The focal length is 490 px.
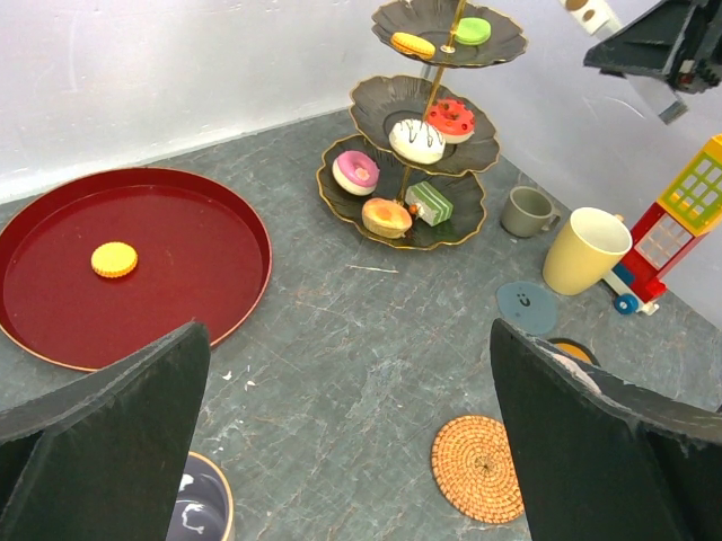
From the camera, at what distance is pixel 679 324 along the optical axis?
682mm

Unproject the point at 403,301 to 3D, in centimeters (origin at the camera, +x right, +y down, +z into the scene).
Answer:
(5.3, 3.9, 61.2)

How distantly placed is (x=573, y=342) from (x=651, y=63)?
0.336 meters

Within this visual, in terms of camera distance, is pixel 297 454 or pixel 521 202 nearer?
pixel 297 454

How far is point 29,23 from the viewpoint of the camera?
1.683 ft

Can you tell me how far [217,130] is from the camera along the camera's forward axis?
2.449 ft

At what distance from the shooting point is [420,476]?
0.477m

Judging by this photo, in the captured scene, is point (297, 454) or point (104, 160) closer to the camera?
point (297, 454)

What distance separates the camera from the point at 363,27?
2.625ft

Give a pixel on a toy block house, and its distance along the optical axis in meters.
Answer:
(698, 220), 0.567 meters

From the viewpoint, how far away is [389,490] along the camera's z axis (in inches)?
18.21

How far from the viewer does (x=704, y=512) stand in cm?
6.1

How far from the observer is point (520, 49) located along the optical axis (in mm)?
536

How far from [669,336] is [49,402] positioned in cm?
75.1

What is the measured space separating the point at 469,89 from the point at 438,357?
0.577 m

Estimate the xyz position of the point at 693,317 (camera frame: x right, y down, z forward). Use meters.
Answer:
(0.474, 0.067, 0.697)

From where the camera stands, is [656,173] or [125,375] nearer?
[125,375]

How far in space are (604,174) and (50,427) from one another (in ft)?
2.789
